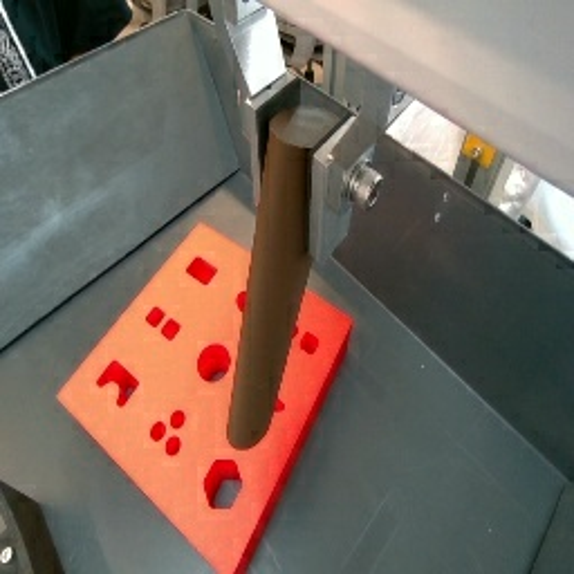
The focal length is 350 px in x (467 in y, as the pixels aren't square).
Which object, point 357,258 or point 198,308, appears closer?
point 198,308

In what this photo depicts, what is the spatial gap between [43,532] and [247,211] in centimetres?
38.8

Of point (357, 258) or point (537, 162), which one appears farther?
point (357, 258)

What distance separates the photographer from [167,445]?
1.100 ft

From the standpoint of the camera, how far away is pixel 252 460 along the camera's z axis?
326 mm

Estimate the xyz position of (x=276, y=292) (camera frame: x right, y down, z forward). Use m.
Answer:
(-0.002, 0.002, 0.152)

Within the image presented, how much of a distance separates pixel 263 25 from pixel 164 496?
0.988ft

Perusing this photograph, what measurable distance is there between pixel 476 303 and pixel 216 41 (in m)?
0.47

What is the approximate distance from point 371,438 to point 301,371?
0.323 feet

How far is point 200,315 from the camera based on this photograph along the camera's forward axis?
1.326 feet

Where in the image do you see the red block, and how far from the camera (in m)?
[158,371], 0.371 m

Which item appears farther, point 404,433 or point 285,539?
point 404,433

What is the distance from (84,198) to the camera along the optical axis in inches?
19.12

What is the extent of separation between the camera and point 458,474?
36.5cm

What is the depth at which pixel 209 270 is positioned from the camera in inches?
17.66

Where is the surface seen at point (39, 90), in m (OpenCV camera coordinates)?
(-0.323, -0.197, 0.464)

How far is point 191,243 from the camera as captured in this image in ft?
1.50

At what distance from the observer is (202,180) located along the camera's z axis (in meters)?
0.57
